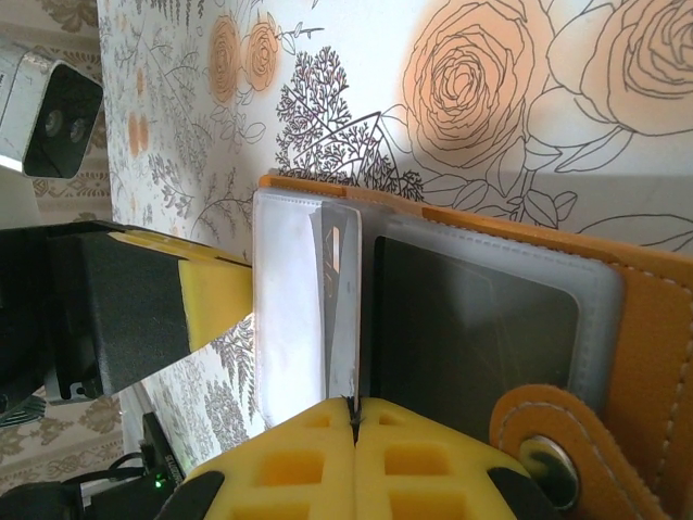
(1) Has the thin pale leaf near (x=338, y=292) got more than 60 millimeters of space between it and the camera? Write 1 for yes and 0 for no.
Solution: 1
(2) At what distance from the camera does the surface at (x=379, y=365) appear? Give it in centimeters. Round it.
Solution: 11 centimeters
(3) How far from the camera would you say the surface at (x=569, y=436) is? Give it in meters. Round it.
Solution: 0.06 meters
